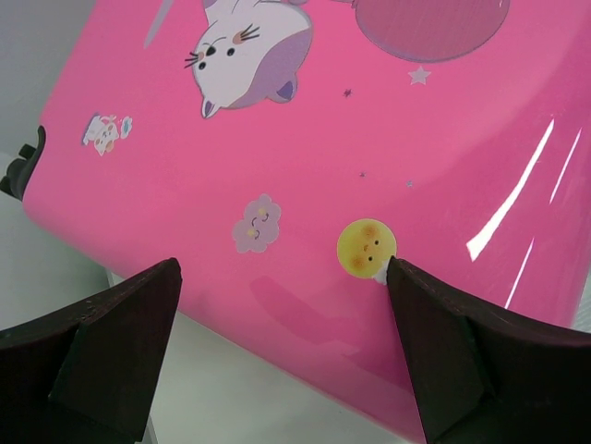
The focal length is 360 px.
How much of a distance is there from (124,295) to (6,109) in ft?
1.800

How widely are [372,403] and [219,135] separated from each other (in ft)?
0.512

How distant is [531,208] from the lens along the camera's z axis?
0.146 metres

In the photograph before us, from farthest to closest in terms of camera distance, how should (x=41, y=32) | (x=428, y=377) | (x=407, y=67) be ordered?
(x=41, y=32), (x=407, y=67), (x=428, y=377)

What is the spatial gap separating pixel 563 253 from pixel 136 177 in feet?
0.737

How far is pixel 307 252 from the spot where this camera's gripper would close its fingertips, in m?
0.024

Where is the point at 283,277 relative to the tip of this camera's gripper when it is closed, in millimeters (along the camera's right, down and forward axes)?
(0, 8, 23)

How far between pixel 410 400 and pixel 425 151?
106 millimetres

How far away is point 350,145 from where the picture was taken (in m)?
0.176

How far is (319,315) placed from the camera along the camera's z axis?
16.3 centimetres

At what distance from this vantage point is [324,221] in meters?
0.171

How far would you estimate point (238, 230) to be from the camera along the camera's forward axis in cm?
18.6

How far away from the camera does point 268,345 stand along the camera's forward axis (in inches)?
6.73

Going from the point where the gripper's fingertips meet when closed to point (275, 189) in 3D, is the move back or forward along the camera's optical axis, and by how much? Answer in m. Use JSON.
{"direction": "forward", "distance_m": 0.035}

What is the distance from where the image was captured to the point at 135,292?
4.31 inches

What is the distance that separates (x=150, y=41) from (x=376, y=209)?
20.4 centimetres

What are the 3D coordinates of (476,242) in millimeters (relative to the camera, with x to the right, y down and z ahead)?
(73, 8, 149)

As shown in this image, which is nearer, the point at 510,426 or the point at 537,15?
the point at 510,426

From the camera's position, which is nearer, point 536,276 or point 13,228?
point 536,276

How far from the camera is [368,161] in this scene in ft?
0.559

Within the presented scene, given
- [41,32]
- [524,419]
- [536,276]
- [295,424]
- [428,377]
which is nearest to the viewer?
[524,419]

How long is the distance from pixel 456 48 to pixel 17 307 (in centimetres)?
51.4

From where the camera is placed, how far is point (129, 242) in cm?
21.2

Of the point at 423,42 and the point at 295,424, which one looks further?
the point at 295,424

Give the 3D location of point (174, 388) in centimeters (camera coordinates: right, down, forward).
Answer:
(-14.2, 18.9, 41.2)

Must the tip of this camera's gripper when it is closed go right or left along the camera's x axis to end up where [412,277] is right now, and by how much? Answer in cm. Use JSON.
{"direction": "right", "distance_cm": 4.4}

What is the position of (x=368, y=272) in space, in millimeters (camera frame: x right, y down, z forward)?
(31, 22, 159)
